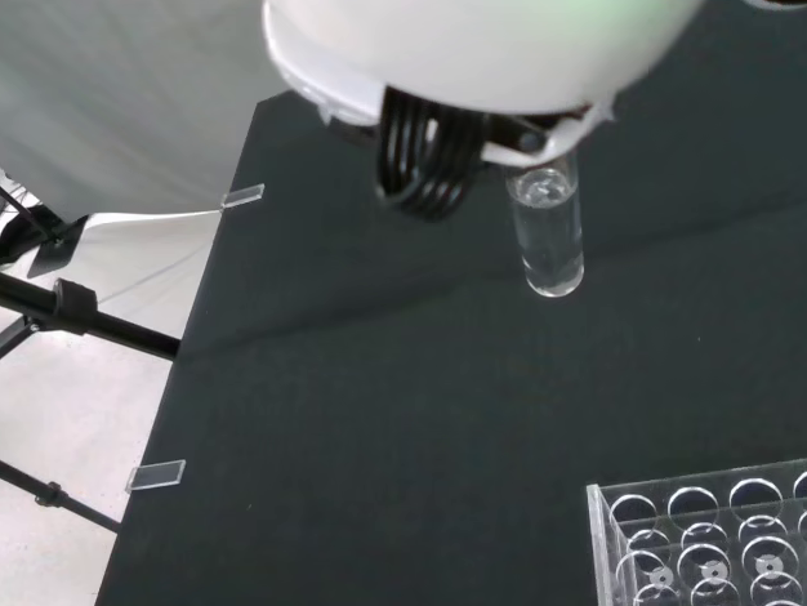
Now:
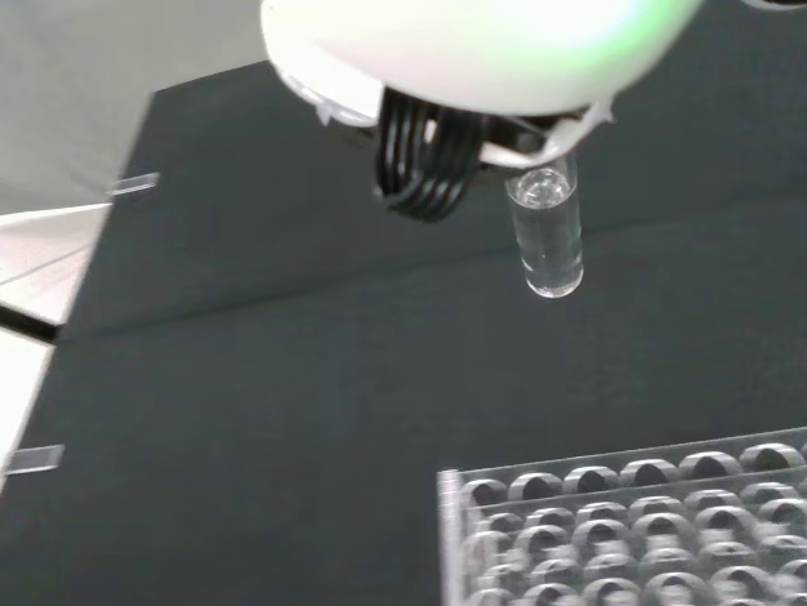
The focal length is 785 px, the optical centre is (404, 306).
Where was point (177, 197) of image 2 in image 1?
[282, 210]
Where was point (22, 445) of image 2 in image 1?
[146, 461]
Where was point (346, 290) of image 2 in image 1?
[459, 296]
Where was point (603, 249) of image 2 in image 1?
[740, 241]
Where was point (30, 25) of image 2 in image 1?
[128, 52]
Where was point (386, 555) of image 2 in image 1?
[521, 573]
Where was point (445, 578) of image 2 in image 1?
[589, 599]
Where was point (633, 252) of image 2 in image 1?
[774, 242]
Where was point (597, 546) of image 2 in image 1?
[759, 564]
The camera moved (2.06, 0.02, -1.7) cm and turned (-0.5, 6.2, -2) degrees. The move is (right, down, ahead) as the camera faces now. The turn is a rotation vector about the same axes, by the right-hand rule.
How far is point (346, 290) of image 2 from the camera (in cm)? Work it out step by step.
Match in image 1: (459, 296)
Lens distortion: small
Corrected for the turn = (459, 296) rotated by (0.5, -6.2, 2) degrees = (374, 290)
Shift in x = 374 - 346 = 28 px
Pixels from centre = 374 - 404 = -30 px
Depth = (focal length · move right - pixels from centre · move ahead) / shift = (785 · 2.06 - (-30) · (-1.7)) / 28 = (1617.1 - 51) / 28 = 1566.1 / 28 = 55.9 cm
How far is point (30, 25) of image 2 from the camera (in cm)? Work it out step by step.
Match in image 1: (128, 52)
Lens distortion: small
Corrected for the turn = (128, 52) rotated by (0.5, -6.2, 2) degrees = (37, 21)
Shift in x = 37 - 30 = 7 px, too small to triangulate
Depth by eye ≈ 151.1 cm
